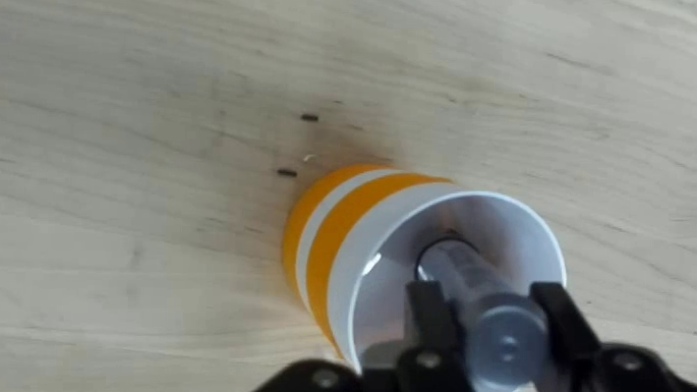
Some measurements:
Compare the depth of the point at <28, 359> and the marker at <506, 345>; which is closer to the camera?
Answer:
the marker at <506, 345>
please estimate depth for the point at <316, 311>
[cm]
Answer:
about 22.9 centimeters
What's the depth of the point at <326, 353> in this frame? [cm]
Answer:
about 28.6 centimeters
From the camera, how far is the point at <270, 292>? [cm]
Answer:
about 27.3 centimeters
